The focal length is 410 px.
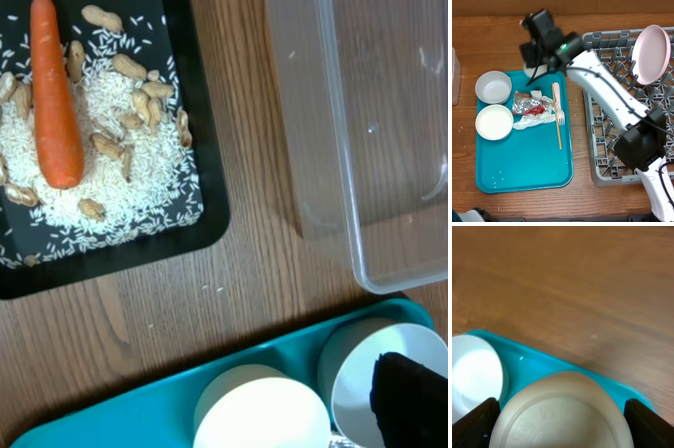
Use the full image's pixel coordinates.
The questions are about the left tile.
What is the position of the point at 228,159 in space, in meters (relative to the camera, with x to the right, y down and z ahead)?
(0.002, -0.052, 0.330)

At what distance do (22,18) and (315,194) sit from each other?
0.244 metres

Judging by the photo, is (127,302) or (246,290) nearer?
(127,302)

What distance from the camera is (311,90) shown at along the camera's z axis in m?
0.276

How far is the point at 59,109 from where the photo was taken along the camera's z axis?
25.9 cm

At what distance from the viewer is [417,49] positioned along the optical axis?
0.362 meters

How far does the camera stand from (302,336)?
0.375 meters

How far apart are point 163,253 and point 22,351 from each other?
140 millimetres

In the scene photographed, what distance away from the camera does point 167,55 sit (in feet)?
0.970

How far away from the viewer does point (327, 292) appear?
384 mm

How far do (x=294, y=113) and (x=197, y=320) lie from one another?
0.188 metres

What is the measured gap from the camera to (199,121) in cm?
30.2

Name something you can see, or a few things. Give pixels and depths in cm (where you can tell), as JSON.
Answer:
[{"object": "clear tub", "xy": [429, 136]}, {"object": "black tray", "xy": [92, 259], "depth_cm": 30.3}, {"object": "carrot", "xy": [54, 99], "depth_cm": 25.7}]

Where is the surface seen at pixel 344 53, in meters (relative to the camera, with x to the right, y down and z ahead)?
(0.097, -0.140, 0.342)

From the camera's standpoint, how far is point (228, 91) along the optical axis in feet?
1.051

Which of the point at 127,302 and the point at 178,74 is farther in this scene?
the point at 127,302

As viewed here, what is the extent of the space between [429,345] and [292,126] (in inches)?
9.14

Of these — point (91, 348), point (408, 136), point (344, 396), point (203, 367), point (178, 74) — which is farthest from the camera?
point (344, 396)
